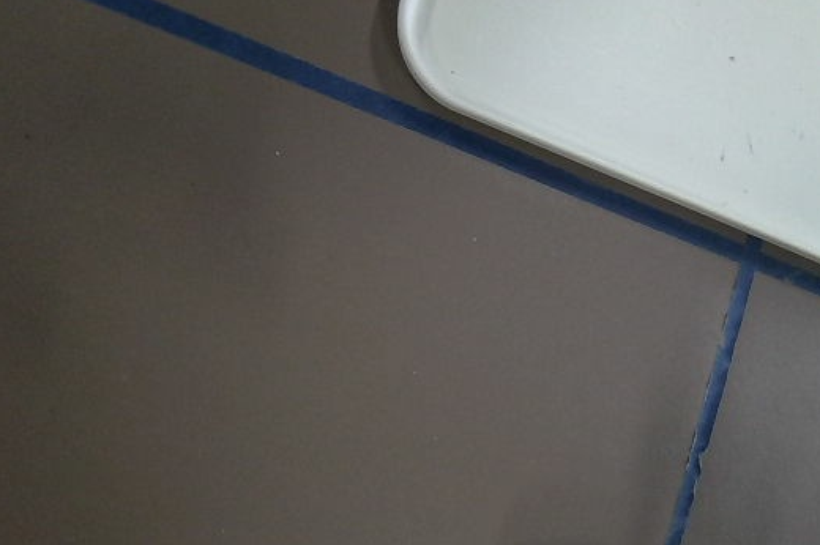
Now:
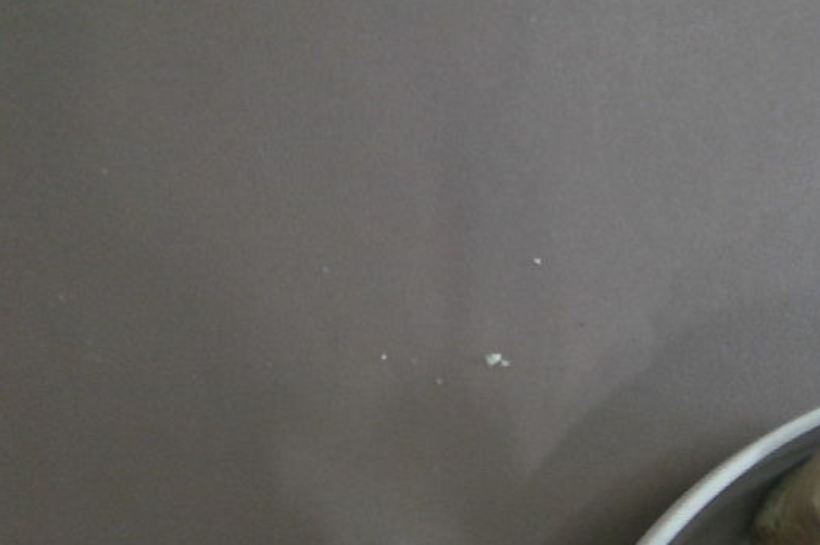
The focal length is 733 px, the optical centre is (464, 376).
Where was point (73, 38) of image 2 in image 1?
[213, 473]
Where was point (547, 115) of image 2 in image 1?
[441, 489]
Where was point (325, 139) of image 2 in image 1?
[331, 510]
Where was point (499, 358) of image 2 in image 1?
out of view
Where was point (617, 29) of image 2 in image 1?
[477, 444]
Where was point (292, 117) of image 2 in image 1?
[315, 501]
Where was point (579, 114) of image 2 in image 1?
[457, 486]
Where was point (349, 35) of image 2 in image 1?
[344, 459]
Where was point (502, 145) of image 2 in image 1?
[418, 505]
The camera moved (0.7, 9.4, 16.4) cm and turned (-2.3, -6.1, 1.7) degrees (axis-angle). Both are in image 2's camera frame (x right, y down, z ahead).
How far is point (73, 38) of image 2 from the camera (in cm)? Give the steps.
Same point in image 1: (213, 473)
Lens distortion: small
Corrected for the turn = (213, 473) rotated by (2.3, 6.1, -1.7) degrees = (301, 447)
Parallax in y = 447 - 38 = 409 px
Pixels from centre = 447 - 376 = 71 px
Depth = (focal length × move down - pixels from centre × move ahead) / parallax = (733 × 9.4 - 71 × 16.4) / 409 = (6890.2 - 1164.4) / 409 = 5725.8 / 409 = 14.0 cm
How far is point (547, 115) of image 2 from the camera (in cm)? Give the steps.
Same point in image 1: (441, 489)
Lens distortion: small
Corrected for the turn = (441, 489) rotated by (2.3, 6.1, -1.7) degrees = (522, 459)
Parallax in y = 459 - 115 = 344 px
Pixels from centre = 459 - 376 = 83 px
Depth = (focal length × move down - pixels from centre × move ahead) / parallax = (733 × 9.4 - 83 × 16.4) / 344 = (6890.2 - 1361.2) / 344 = 5529 / 344 = 16.1 cm
